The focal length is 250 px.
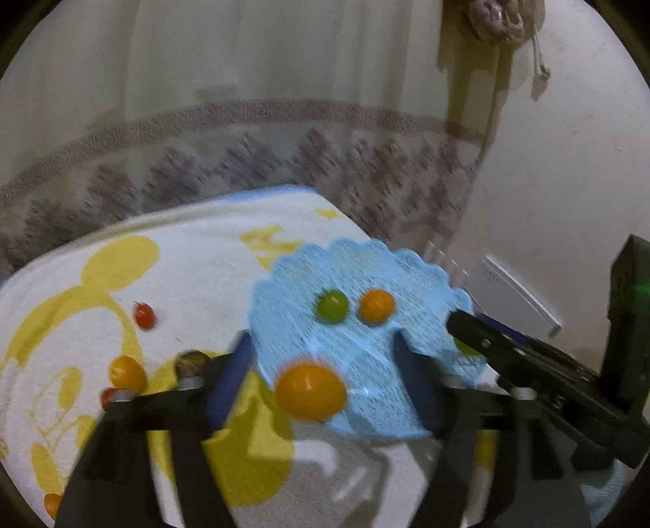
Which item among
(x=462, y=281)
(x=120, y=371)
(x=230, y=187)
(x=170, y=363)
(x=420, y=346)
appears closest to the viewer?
(x=120, y=371)

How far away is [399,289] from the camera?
281mm

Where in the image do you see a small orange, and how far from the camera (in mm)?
(377, 306), 244 mm

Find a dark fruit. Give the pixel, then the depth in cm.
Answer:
[191,362], 18.7 cm

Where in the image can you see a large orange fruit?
(311, 391)

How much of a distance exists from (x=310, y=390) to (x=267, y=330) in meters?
0.110

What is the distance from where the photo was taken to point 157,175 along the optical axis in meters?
0.382

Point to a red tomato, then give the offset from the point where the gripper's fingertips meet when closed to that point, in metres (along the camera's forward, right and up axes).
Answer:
(144,316), offset (0.086, -0.191, -0.018)

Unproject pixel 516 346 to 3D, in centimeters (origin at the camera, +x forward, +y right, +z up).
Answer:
(9.5, 10.1, -4.1)

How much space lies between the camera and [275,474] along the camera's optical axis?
0.469 ft

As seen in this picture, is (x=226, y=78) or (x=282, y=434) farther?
(x=226, y=78)

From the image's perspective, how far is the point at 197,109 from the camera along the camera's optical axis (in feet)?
1.143

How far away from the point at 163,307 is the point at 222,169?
0.331 m

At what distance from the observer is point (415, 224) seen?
3.022 ft

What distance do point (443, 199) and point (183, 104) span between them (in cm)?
90.0

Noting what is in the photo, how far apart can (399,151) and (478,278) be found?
2.107 feet

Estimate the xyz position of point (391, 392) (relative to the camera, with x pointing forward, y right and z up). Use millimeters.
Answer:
(197, 62, -112)

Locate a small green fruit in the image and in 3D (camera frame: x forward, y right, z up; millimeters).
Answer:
(332, 306), at (242, 10, -37)

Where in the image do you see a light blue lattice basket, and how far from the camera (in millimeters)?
[406,276], 280 millimeters

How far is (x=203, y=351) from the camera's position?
0.716 feet

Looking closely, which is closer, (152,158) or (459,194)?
(152,158)

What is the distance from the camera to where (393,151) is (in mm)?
527

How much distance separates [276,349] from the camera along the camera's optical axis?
0.192 meters
